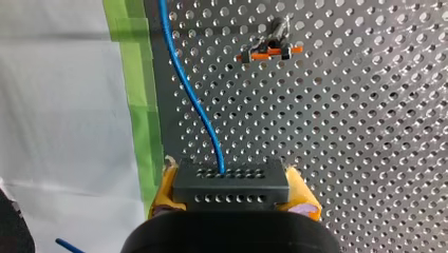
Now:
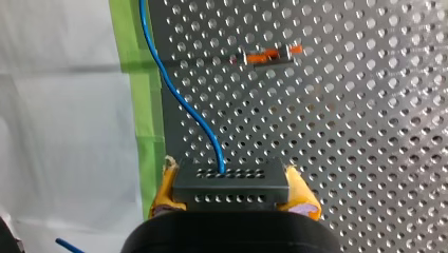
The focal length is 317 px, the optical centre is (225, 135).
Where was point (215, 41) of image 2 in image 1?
[207, 12]
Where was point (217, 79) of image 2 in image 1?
[209, 51]
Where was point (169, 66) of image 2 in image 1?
[161, 36]
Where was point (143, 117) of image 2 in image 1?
[135, 87]
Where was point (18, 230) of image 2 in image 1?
[12, 192]
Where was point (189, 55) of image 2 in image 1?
[181, 25]
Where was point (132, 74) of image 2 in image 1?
[122, 42]
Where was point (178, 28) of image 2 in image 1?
out of view
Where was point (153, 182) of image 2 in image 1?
[148, 150]
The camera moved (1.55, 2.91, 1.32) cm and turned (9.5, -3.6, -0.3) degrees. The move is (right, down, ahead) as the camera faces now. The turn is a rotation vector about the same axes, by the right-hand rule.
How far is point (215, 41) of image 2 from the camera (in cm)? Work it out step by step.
In image 1: (207, 12)
Lens distortion: small
With the camera's turn undone = (207, 12) rotated by (-9.5, 3.6, 0.3) degrees = (228, 69)
Shift in y = 69 - 41 = 28 px
Pixels from centre = 69 - 135 = -66 px
Depth = (focal length × move down - pixels from centre × move ahead) / shift = (317 × 2.91 - (-66) × 1.32) / 28 = (922.47 - (-87.12)) / 28 = 1009.59 / 28 = 36.1 cm
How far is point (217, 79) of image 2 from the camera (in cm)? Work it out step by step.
In image 1: (209, 51)
Lens distortion: small
With the camera's turn undone = (209, 51) rotated by (-9.5, 3.6, 0.3) degrees = (229, 105)
Shift in y = 105 - 79 = 26 px
Pixels from centre = 105 - 135 = -30 px
Depth = (focal length × move down - pixels from centre × move ahead) / shift = (317 × 2.91 - (-30) × 1.32) / 26 = (922.47 - (-39.6)) / 26 = 962.07 / 26 = 37.0 cm
